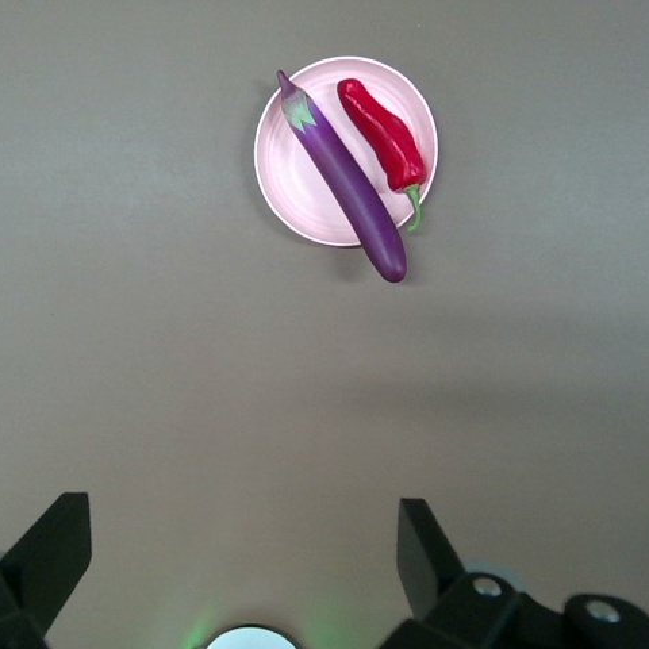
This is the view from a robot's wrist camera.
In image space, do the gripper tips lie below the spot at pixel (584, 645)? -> No.
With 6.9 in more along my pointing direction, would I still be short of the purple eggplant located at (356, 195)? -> yes
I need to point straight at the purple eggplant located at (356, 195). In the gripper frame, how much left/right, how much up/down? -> The gripper should go 9.1 cm right and 16.7 cm up.
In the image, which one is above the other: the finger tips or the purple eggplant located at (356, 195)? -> The purple eggplant located at (356, 195) appears above the finger tips in the image.
